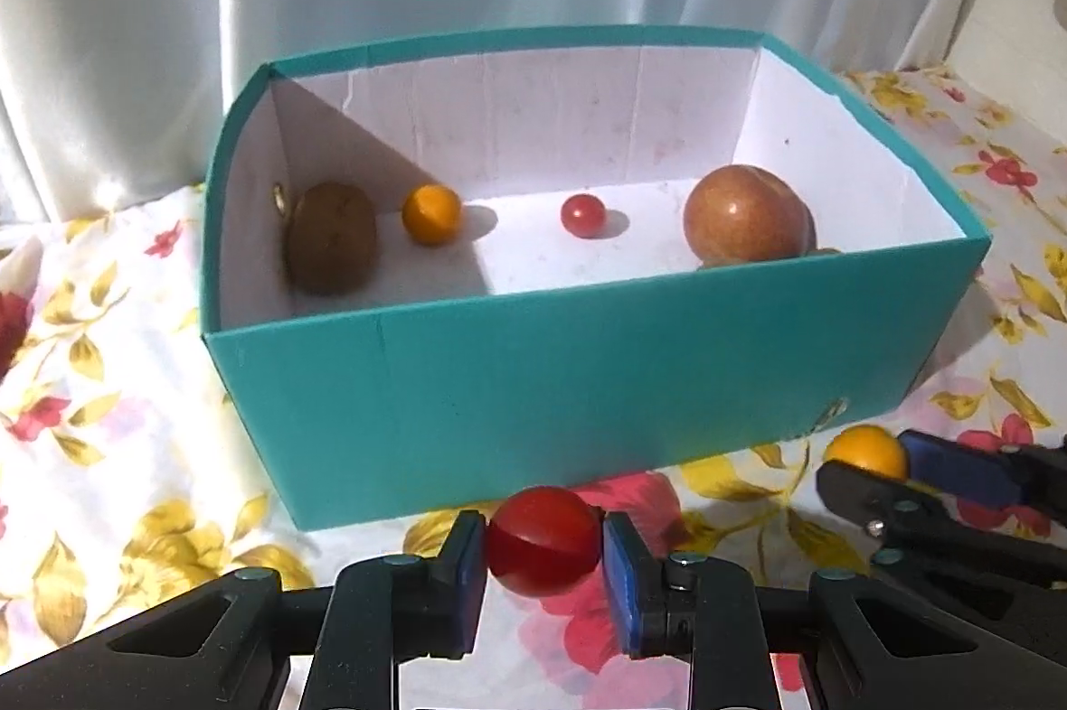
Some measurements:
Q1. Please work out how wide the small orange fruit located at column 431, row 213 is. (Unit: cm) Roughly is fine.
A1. Maybe 3 cm.

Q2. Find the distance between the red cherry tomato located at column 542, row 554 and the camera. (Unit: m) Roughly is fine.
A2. Roughly 0.13 m.

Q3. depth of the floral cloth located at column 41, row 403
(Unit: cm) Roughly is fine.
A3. I'd estimate 28 cm.

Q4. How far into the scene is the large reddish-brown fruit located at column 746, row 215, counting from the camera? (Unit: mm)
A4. Depth: 320 mm.

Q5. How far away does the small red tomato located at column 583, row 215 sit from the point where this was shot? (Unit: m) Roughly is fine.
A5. 0.36 m or so.

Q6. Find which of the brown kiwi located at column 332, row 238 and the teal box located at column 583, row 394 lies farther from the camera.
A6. It would be the brown kiwi.

